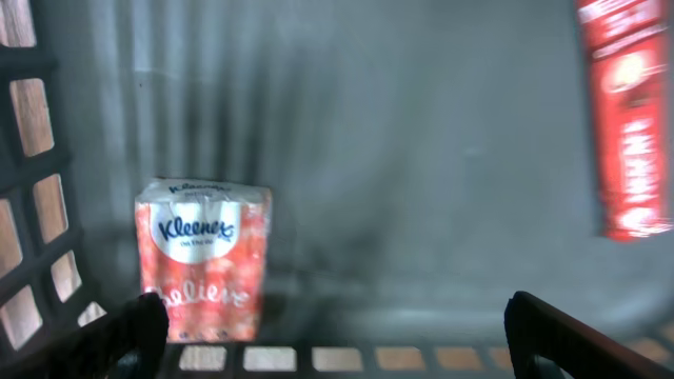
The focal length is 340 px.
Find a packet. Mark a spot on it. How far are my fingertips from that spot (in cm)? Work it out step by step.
Where the fingertips would meet: pixel (334, 311), depth ≈ 9.5 cm
Packet: pixel (202, 219), depth ≈ 13.9 cm
Ahead = object depth − fingertip depth = 13.9 − 9.5 = 4.4 cm
Right of the fingertips ≈ -5.4 cm
Down from the fingertips ≈ -2.2 cm
Distance = √(ahead² + right² + down²) = √(4.4² + (-5.4)² + (-2.2)²) = 7.3 cm
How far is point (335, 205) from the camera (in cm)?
17.2
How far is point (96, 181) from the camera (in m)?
0.145
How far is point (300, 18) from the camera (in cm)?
13.6
